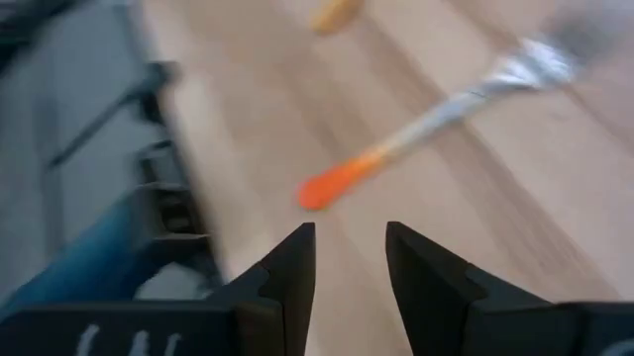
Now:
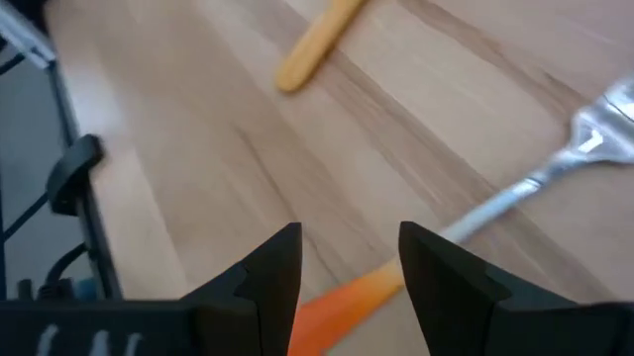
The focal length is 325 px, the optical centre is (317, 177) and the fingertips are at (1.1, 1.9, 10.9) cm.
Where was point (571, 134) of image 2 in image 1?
[495, 65]
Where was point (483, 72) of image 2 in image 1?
[453, 21]
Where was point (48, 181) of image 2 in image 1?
[126, 96]
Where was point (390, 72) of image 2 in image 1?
[396, 22]
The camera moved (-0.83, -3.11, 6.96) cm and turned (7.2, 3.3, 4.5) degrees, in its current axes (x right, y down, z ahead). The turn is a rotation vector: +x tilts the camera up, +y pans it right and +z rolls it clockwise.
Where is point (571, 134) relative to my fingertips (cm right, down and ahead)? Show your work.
Same point in image 1: (495, 65)
Lens distortion: small
With the camera's turn undone = (495, 65) rotated by (-7.2, -3.3, -4.5) degrees = (458, 100)
Shift in x = 458 - 571 = -113 px
Pixels from centre = 458 - 317 = 141 px
Depth = (focal length * move right - pixels from centre * move ahead) / shift = (325 * (-0.83) - 141 * 6.96) / (-113) = (-269.75 - 981.36) / (-113) = -1251.11 / (-113) = 11.1 cm
Right of the camera = (x - centre x) * depth / focal length = (571 - 317) * 11.1 / 325 = 8.7 cm
Down from the camera = (y - centre y) * depth / focal length = (134 - 177) * 11.1 / 325 = -1.5 cm
Offset = (right, down, depth) - fingertips = (8.7, -1.5, 11.1) - (1.1, 1.9, 10.9) = (7.6, -3.4, 0.2) cm
Between the fingers? no
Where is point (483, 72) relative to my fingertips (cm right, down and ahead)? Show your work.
Same point in image 1: (453, 21)
Lens distortion: small
With the camera's turn undone = (453, 21) rotated by (-7.2, -3.3, -4.5) degrees = (415, 63)
Shift in x = 415 - 483 = -68 px
Pixels from centre = 415 - 317 = 98 px
Depth = (focal length * move right - pixels from centre * move ahead) / shift = (325 * (-0.83) - 98 * 6.96) / (-68) = (-269.75 - 682.08) / (-68) = -951.83 / (-68) = 14.0 cm
Right of the camera = (x - centre x) * depth / focal length = (483 - 317) * 14.0 / 325 = 7.2 cm
Down from the camera = (y - centre y) * depth / focal length = (72 - 177) * 14.0 / 325 = -4.5 cm
Offset = (right, down, depth) - fingertips = (7.2, -4.5, 14.0) - (1.1, 1.9, 10.9) = (6.1, -6.4, 3.1) cm
Between the fingers? no
